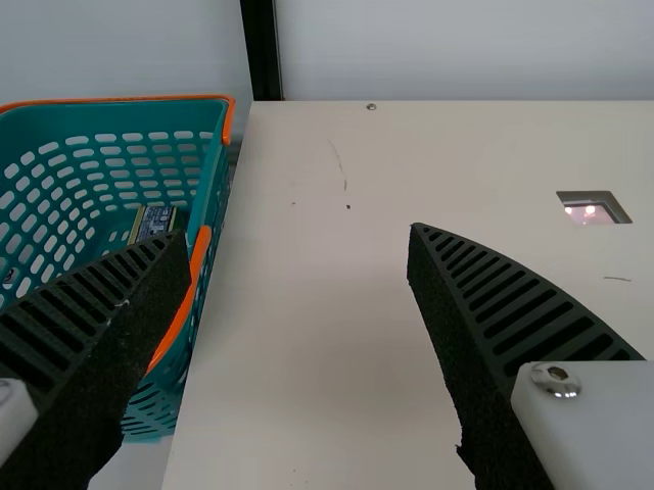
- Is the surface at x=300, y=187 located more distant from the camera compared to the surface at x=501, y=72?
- Nope.
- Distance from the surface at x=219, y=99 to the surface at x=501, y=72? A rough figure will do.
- 384 mm.
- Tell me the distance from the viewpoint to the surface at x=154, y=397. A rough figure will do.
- 280 mm.
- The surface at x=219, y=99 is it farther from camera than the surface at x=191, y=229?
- Yep.
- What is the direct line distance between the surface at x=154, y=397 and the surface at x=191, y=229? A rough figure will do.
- 123 mm.
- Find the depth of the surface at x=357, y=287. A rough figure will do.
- 348 mm.
